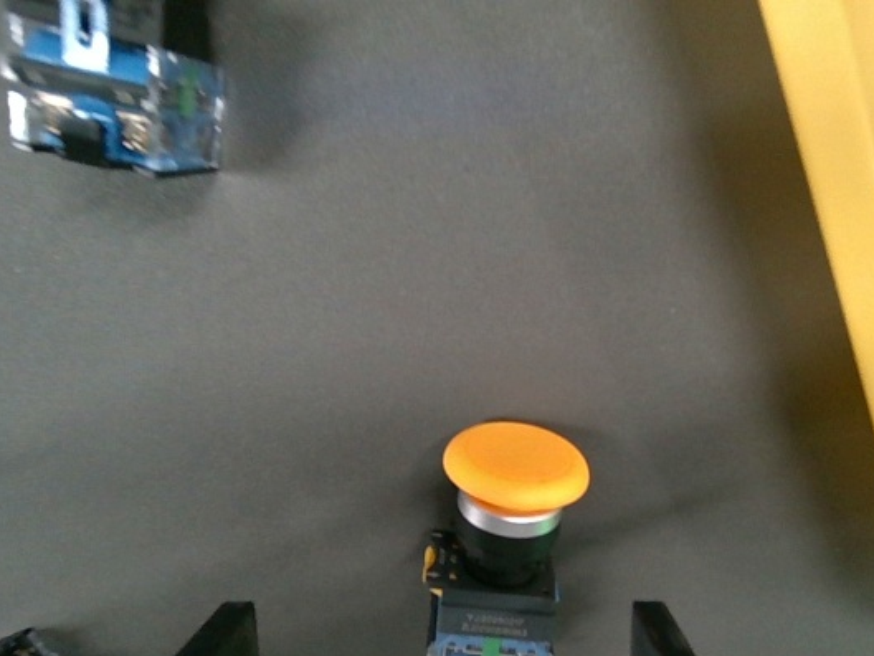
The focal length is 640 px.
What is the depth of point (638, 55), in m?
0.154
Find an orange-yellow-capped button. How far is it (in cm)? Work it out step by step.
Position in the image: (514, 466)
Endpoints: (445, 468), (587, 468)
Span in the image = 587 - 445 = 142 px
Physical span ≈ 3.8 cm
Distance = focal length * physical span / span in the image = 640 * 3.8 / 142 = 17.1 cm
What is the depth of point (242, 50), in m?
0.152
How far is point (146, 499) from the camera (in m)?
0.194
